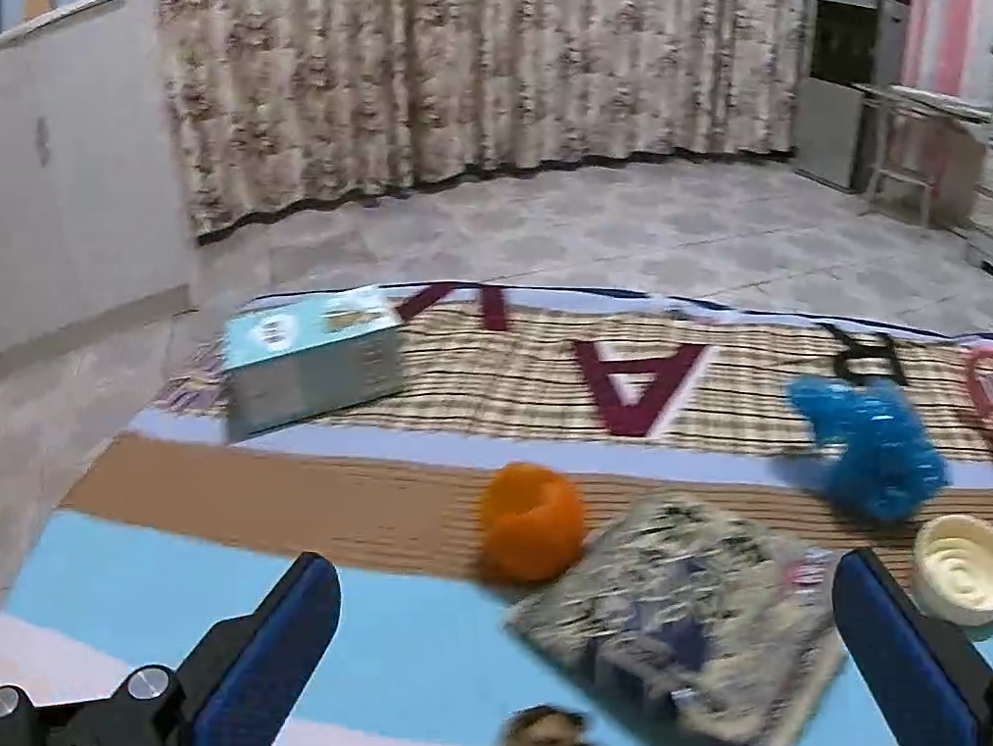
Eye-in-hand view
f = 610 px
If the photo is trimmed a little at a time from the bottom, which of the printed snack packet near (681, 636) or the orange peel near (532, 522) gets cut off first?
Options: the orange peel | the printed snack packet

the printed snack packet

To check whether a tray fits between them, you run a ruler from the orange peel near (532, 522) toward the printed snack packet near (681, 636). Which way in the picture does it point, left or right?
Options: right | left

right

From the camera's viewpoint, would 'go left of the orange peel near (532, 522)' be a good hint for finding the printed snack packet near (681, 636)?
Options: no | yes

no

